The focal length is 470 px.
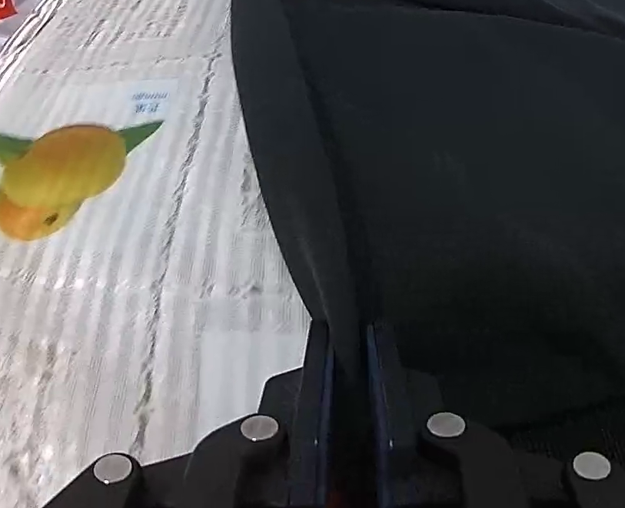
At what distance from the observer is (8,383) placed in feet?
0.393

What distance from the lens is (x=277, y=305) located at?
0.459 feet

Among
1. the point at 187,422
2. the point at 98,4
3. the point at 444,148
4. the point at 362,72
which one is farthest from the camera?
the point at 98,4

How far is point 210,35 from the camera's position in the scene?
21.5 cm

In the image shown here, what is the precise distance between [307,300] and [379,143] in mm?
69

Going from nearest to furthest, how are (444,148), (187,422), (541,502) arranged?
(541,502)
(187,422)
(444,148)

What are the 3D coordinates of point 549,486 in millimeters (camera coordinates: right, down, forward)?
(37, 39, 63)

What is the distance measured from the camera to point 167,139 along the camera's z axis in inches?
6.93

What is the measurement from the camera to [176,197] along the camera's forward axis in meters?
0.160

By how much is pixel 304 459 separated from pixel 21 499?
0.094 m

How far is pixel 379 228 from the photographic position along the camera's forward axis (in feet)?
0.475

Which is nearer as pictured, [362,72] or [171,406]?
[171,406]

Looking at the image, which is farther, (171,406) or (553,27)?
(553,27)

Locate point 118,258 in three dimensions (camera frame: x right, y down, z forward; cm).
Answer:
(-6.4, 0.2, 14.6)

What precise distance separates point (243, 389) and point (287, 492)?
6.2cm

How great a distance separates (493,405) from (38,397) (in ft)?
0.426

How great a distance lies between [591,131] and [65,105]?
236 mm

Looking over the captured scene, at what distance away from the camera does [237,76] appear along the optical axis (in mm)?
179

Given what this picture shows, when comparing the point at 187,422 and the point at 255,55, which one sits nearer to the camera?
the point at 187,422

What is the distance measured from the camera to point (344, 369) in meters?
0.114

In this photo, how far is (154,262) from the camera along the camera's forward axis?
5.73 inches

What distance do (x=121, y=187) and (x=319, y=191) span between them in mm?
76

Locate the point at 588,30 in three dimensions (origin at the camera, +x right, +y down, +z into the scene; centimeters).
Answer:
(15.6, -12.5, 21.3)
